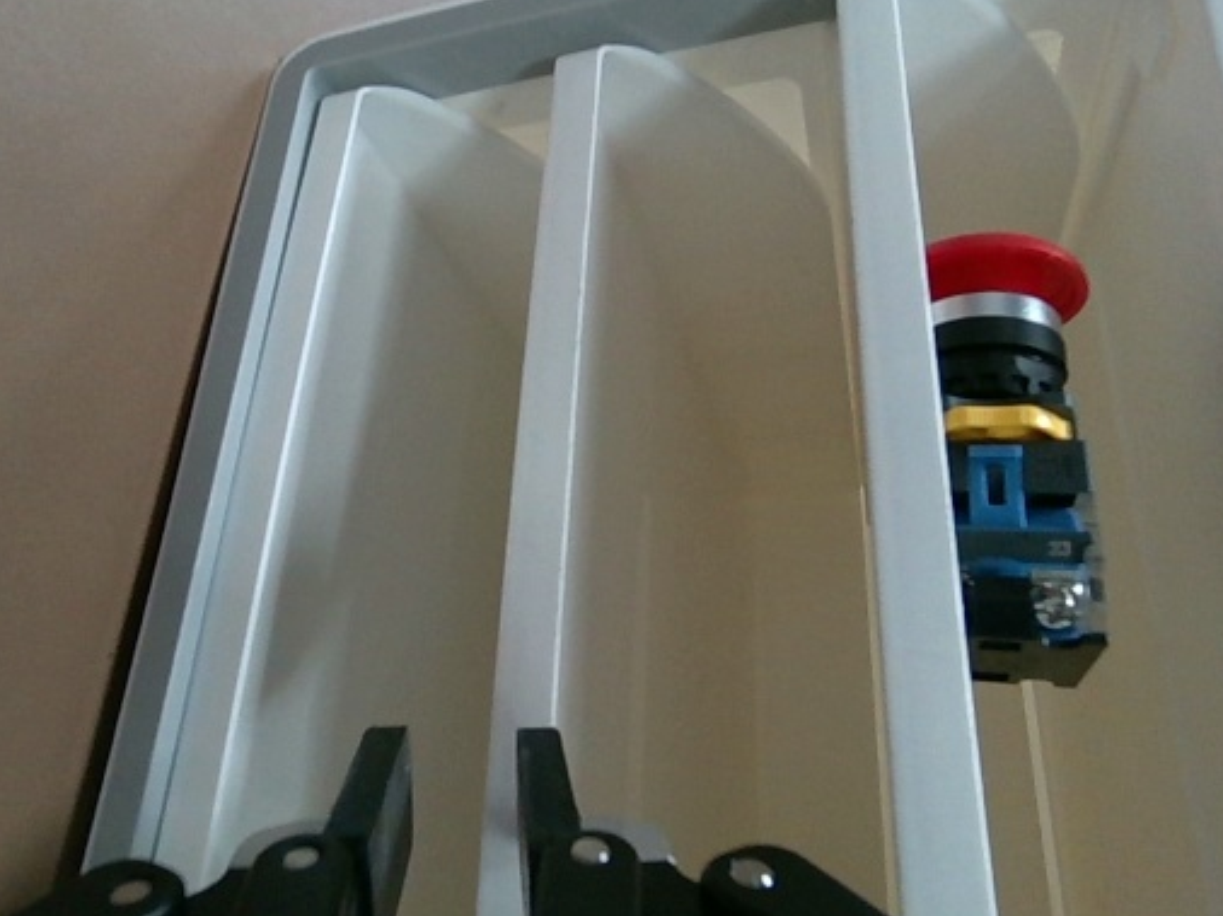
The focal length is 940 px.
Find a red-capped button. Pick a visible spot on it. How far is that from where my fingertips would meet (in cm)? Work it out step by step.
Where the fingertips would meet: at (468, 782), depth ≈ 16.4 cm
Red-capped button: at (980, 262), depth ≈ 17.6 cm
Ahead = object depth - fingertip depth = 17.6 - 16.4 = 1.2 cm
Right of the fingertips ≈ 9.6 cm
Down from the fingertips ≈ -9.4 cm
Total distance = √(ahead² + right² + down²) = √(1.2² + 9.6² + (-9.4)²) = 13.5 cm
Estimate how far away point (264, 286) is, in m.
0.227
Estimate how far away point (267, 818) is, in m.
0.195
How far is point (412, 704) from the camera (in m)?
0.239
